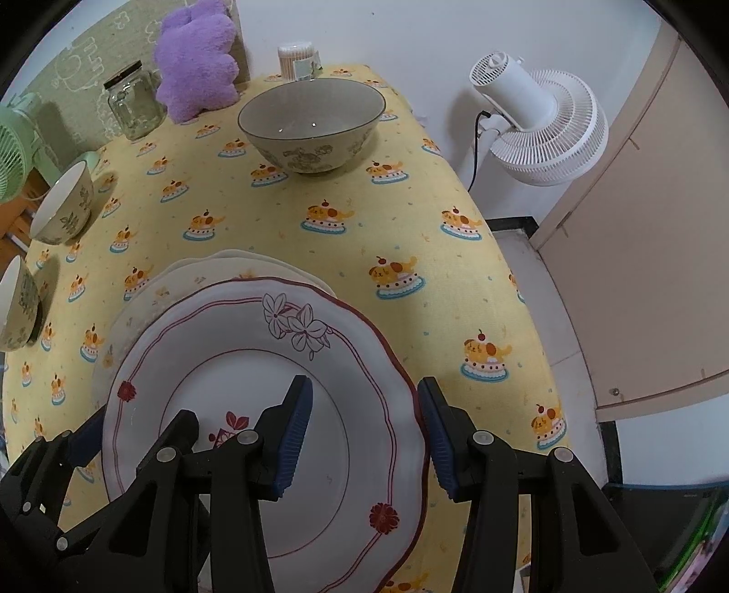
Query: Camera-to-point (248, 220) range? Roughly is fine.
Result: 9 inches from the camera.
Query: Camera-to-point (133, 330) range? Roughly is fine.
Result: 5 inches from the camera.
Query: Camera-to-point (523, 317) range? Roughly is fine.
Result: 8 inches from the camera.
Query: Camera-to-point (213, 169) range? Roughly is fine.
Result: 10 inches from the camera.
Query: Determine whether point (263, 484) is located at a distance greater than 1 inch from the camera. Answer yes or no.
Result: Yes.
Query: Is point (164, 452) less than 4 inches from the camera? Answer yes or no.
Result: Yes.
